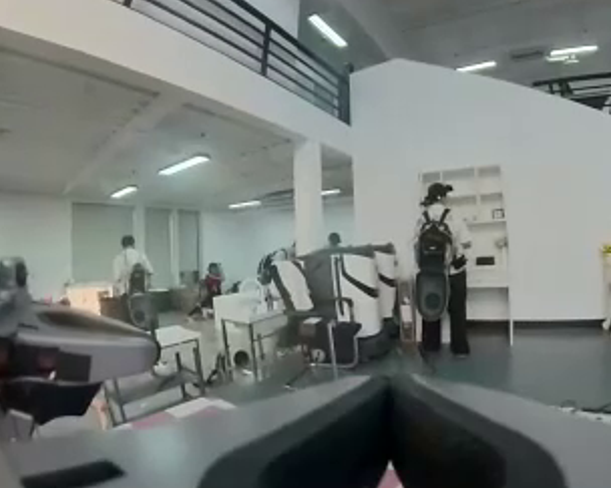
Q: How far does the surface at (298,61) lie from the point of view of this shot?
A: Approx. 3522 millimetres
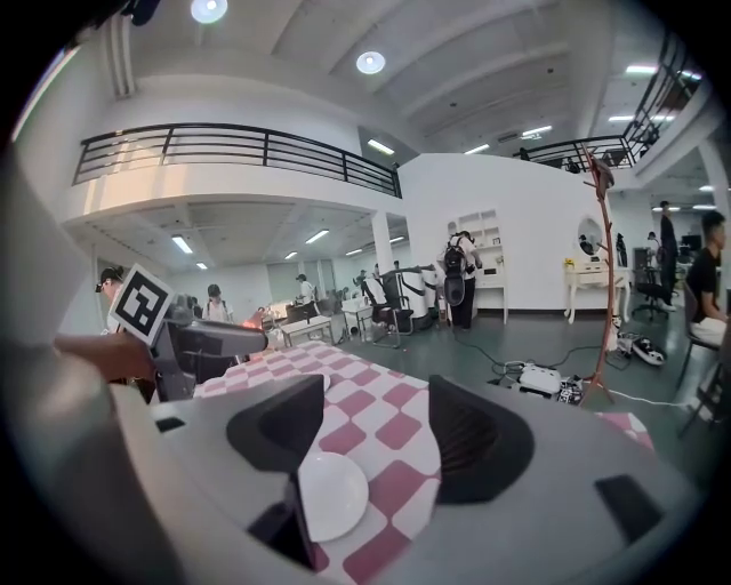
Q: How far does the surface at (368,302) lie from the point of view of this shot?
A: Approx. 3217 millimetres
